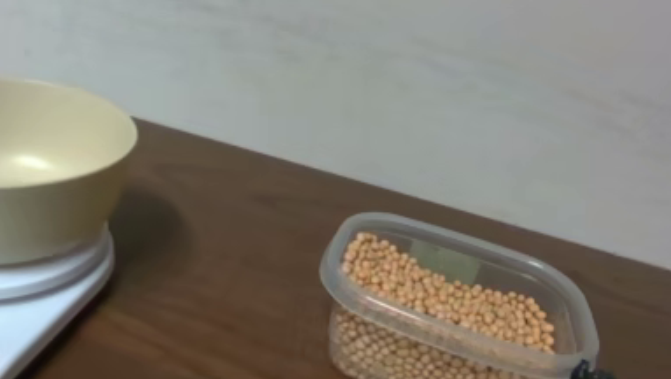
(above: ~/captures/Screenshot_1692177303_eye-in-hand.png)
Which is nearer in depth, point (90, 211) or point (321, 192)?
point (90, 211)
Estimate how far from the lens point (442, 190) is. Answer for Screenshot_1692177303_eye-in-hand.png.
24.7 inches
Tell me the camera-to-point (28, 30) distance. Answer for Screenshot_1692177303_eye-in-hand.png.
24.6 inches
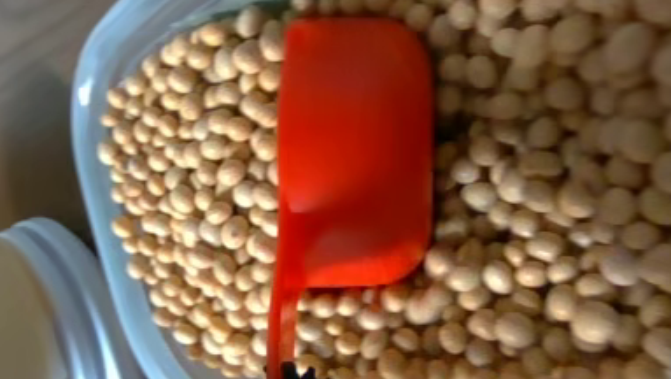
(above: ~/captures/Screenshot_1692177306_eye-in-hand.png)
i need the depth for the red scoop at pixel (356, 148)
4.2 inches
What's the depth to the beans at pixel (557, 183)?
4.3 inches
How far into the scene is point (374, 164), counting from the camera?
4.2 inches
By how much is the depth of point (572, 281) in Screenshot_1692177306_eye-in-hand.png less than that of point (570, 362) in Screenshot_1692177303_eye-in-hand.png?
7.6 inches
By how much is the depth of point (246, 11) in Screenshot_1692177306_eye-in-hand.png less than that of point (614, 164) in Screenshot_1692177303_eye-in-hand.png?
17.9 inches
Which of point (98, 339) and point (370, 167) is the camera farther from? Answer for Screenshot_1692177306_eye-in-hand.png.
point (98, 339)
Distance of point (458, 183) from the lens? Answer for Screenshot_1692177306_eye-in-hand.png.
4.8 inches
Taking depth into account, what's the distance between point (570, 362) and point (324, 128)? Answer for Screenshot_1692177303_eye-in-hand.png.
14.8 inches
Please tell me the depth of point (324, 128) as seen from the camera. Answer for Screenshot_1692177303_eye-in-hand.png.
24.4 inches
